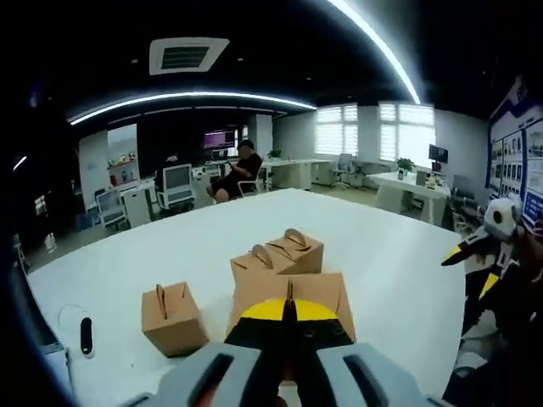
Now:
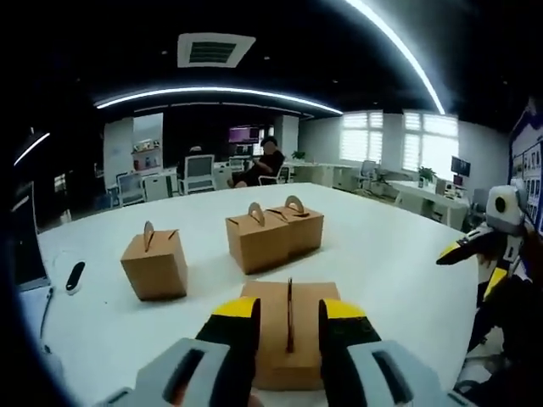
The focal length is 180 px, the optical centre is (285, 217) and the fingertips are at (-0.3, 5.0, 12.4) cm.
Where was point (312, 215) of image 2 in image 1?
[314, 246]
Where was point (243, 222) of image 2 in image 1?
[250, 266]
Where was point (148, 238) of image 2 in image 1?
[161, 301]
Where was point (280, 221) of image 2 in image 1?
[286, 259]
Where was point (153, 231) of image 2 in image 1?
[163, 290]
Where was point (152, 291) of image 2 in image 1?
[177, 348]
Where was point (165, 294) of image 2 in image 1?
[189, 347]
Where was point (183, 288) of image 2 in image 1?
[205, 337]
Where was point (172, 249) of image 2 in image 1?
[192, 312]
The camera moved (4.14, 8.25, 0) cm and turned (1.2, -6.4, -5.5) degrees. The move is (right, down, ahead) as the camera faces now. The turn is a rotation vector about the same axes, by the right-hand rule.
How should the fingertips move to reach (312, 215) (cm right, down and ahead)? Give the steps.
Same point in image 1: (314, 246)
Lens distortion: small
Without the rotation = (314, 246) rotated by (-1.2, 6.4, 5.5) degrees = (332, 254)
Shift in y = 254 − 215 = 39 px
Pixels from centre = 254 − 217 = 37 px
Depth = (focal length × move down − pixels from centre × move ahead) ÷ shift = (180 × 8.25 − 37 × 0) ÷ 39 = (1485 − 0) ÷ 39 = 1485 ÷ 39 = 38.1 cm
Right of the camera = (x − centre x) × depth ÷ focal length = (312 − 285) × 38.1 ÷ 180 = 5.7 cm
Down from the camera = (y − centre y) × depth ÷ focal length = (215 − 217) × 38.1 ÷ 180 = -0.4 cm
Offset = (right, down, depth) − fingertips = (5.7, -0.4, 38.1) − (-0.3, 5.0, 12.4) = (6.0, -5.4, 25.7) cm
If I closed now, would that point be between the fingertips? no
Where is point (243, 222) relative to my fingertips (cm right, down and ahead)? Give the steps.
Same point in image 1: (250, 266)
Lens distortion: small
Without the rotation = (250, 266) rotated by (-1.2, 6.4, 5.5) degrees = (266, 267)
Shift in y = 267 − 222 = 45 px
Pixels from centre = 267 − 217 = 50 px
Depth = (focal length × move down − pixels from centre × move ahead) ÷ shift = (180 × 8.25 − 50 × 0) ÷ 45 = (1485 − 0) ÷ 45 = 1485 ÷ 45 = 33.0 cm
Right of the camera = (x − centre x) × depth ÷ focal length = (243 − 285) × 33.0 ÷ 180 = -7.7 cm
Down from the camera = (y − centre y) × depth ÷ focal length = (222 − 217) × 33.0 ÷ 180 = 0.9 cm
Offset = (right, down, depth) − fingertips = (-7.7, 0.9, 33.0) − (-0.3, 5.0, 12.4) = (-7.4, -4.1, 20.6) cm
If I closed now, would that point be between the fingertips? no
